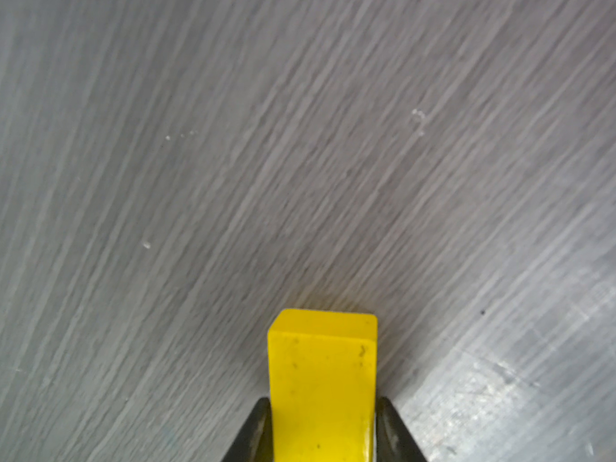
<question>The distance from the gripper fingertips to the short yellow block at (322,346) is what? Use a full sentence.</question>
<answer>Measured from the fingertips, the short yellow block at (322,346) is 2.7 centimeters away.</answer>
